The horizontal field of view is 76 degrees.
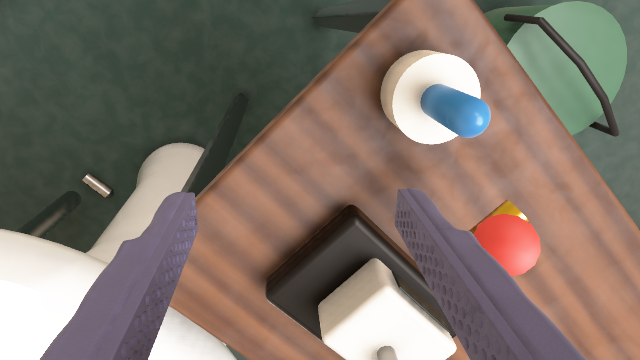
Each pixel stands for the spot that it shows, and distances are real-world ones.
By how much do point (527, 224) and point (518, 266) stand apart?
2.0 centimetres

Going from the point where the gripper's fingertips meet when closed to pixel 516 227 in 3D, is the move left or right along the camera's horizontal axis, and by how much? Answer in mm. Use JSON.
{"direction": "right", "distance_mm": 101}

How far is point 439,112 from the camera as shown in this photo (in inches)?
10.98

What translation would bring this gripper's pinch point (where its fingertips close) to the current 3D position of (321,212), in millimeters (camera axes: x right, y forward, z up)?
(10, 220, -19)

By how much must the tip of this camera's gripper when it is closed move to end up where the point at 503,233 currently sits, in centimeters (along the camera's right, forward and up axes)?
(9.5, 2.4, -1.3)

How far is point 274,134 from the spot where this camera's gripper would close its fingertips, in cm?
19.8

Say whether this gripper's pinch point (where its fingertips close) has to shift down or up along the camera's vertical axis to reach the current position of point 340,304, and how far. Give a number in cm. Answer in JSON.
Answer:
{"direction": "down", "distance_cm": 9.5}

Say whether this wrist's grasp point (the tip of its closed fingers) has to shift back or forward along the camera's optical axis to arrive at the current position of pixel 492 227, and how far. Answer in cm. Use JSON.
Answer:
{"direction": "forward", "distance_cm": 2.8}

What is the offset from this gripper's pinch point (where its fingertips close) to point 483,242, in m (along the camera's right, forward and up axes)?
(0.087, 0.029, -0.018)

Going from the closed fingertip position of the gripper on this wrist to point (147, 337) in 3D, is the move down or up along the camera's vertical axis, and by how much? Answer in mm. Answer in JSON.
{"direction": "down", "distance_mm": 28}

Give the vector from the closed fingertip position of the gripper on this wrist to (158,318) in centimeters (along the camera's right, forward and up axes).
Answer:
(-3.5, -5.8, -2.5)

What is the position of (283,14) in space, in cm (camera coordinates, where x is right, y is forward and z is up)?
(-9.9, 110.7, 44.8)

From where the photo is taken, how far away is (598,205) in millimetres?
414

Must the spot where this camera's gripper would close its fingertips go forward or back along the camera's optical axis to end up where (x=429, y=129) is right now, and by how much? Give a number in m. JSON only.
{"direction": "forward", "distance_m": 0.158}

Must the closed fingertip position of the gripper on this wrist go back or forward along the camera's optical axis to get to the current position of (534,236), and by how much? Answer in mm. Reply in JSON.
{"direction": "forward", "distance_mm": 24}

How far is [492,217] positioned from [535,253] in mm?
24

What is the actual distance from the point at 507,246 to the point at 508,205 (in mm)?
110

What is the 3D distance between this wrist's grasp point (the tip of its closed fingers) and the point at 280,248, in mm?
238

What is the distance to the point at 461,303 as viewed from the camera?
0.109 metres

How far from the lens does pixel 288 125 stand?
1.163 ft
